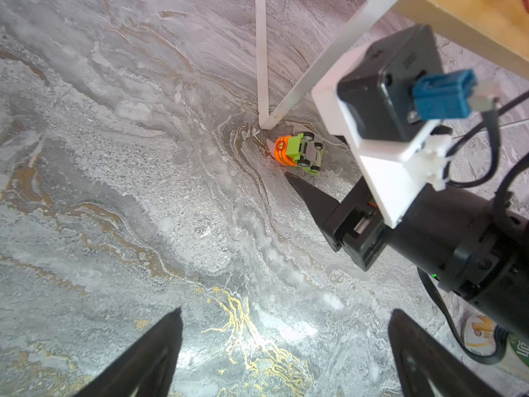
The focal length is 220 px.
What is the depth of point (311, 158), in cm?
22.7
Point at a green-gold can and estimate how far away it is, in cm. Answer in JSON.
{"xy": [485, 339], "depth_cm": 33.9}
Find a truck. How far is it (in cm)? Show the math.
Pixel: (298, 154)
Opposite edges: (275, 145), (322, 155)
Size in pixels = √((322 − 275)² + (155 − 145)²) = 48 px
Real size ≈ 5.1 cm
Distance = focal length × real size / size in pixels = 220 × 5.1 / 48 = 23.4 cm
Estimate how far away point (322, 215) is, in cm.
16.1
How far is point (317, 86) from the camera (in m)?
0.101
